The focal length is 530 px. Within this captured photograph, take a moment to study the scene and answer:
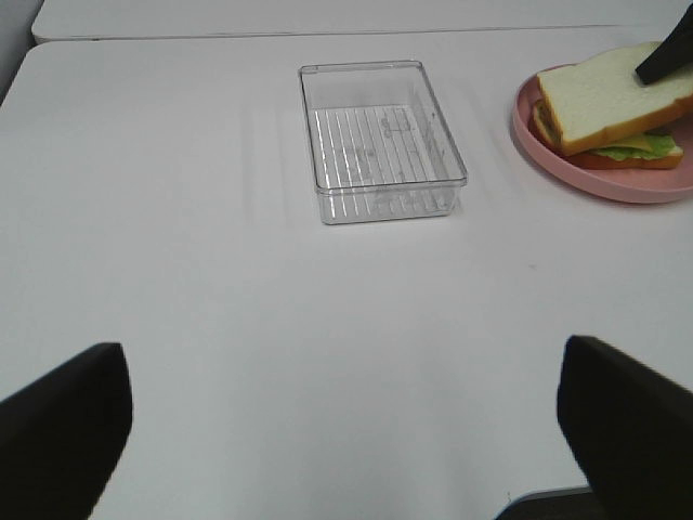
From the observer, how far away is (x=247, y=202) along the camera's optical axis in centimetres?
49.6

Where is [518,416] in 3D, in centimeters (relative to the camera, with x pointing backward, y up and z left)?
(-37.0, -12.4, -11.9)

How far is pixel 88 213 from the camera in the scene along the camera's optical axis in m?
0.48

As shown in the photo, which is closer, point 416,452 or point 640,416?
point 640,416

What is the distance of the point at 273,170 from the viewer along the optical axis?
526 millimetres

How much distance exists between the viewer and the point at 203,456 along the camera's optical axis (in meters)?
0.35

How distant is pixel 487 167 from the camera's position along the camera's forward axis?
0.54 m

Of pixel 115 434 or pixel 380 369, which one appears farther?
pixel 380 369

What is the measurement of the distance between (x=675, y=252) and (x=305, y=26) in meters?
0.51

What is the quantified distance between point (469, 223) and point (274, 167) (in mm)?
196

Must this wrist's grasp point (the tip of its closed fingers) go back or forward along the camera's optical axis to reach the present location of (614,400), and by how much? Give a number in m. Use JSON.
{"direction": "back", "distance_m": 0.020}

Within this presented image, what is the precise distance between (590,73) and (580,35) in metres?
0.21

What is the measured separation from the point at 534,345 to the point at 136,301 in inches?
12.16

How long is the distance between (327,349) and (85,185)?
28.4 centimetres

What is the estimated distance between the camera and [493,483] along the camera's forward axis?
0.34 meters

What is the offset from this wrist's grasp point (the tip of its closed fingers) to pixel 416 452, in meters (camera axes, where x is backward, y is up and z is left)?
(-0.230, -0.109, -0.047)

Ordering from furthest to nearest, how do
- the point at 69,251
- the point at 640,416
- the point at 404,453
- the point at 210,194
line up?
the point at 210,194
the point at 69,251
the point at 404,453
the point at 640,416

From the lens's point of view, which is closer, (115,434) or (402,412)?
(115,434)

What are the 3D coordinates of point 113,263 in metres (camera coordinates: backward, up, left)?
(-0.445, -0.023, 0.191)

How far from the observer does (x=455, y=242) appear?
1.553 feet

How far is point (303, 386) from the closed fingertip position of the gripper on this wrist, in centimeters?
27.1

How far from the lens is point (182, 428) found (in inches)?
14.08

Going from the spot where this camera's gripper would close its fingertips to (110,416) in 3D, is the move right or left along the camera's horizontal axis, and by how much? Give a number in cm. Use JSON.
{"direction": "left", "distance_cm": 4.8}

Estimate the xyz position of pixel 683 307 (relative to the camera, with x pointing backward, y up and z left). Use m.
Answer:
(-0.435, -0.057, -0.274)

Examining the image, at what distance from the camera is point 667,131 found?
0.56 meters

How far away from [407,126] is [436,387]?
30.1 cm

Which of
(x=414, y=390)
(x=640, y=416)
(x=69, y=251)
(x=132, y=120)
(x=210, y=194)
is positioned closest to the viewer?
(x=640, y=416)
